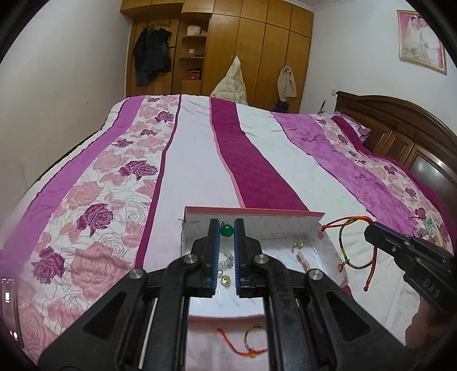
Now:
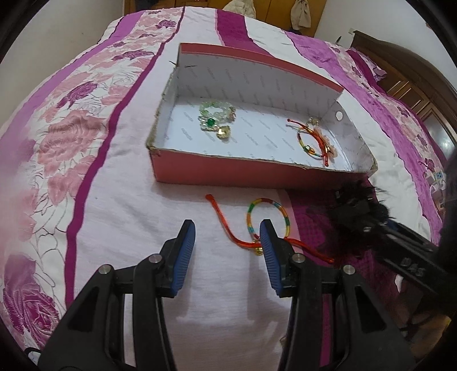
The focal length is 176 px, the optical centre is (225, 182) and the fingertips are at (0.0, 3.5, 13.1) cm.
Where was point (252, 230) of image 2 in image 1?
[247, 346]
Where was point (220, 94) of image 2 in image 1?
[220, 237]
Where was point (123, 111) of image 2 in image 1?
[145, 259]
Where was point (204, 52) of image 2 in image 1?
[206, 212]
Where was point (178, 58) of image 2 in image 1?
[184, 216]
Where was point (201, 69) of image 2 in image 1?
[204, 222]
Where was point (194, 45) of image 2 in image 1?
[197, 208]
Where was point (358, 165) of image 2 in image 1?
[333, 278]
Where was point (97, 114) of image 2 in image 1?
[122, 256]
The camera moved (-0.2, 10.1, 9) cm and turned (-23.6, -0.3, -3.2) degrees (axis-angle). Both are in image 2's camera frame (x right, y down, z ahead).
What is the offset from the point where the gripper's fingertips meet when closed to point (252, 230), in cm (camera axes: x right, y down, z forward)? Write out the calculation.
In image 1: (247, 346)
Lens distortion: too large to triangulate
Estimated depth ≈ 14.4 cm
Right of the camera ≈ 2.2 cm
Down from the camera ≈ 4.1 cm
Offset = (right, down, depth) - fingertips = (2.2, 4.1, 14.4) - (0.0, 3.5, 13.1) = (2.2, 0.6, 1.3) cm
If I closed now, would that point be between the fingertips? maybe
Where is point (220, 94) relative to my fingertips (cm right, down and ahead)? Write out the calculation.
In image 1: (220, 237)
Lens distortion: too large to triangulate
Estimated depth ≈ 24.3 cm
Right of the camera ≈ -0.8 cm
Down from the camera ≈ -13.4 cm
Offset = (right, down, depth) - fingertips = (-0.8, -13.4, 24.3) - (0.0, 3.5, 13.1) = (-0.8, -16.9, 11.2) cm
If I closed now, would that point be between the fingertips? no
